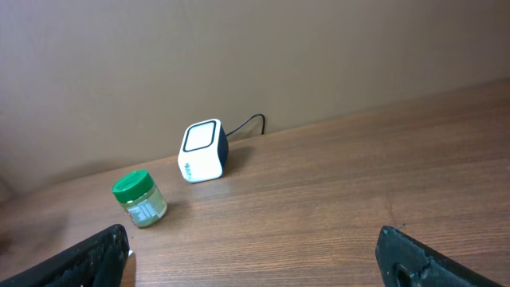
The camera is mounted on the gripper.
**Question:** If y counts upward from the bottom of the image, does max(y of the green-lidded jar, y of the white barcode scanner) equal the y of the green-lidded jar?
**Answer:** No.

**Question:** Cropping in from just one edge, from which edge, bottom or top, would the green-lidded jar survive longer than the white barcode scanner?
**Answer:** Top.

